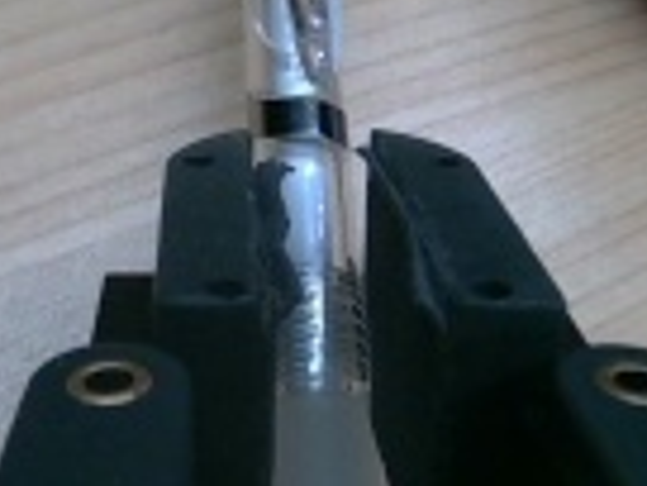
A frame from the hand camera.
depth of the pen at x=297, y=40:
11.9 centimetres
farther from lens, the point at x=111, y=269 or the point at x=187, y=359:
The point at x=111, y=269
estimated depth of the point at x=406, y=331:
8.7 centimetres
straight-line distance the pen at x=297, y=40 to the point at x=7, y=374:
5.2 centimetres
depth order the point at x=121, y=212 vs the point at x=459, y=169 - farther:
The point at x=121, y=212
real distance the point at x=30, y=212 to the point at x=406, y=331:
6.4 centimetres
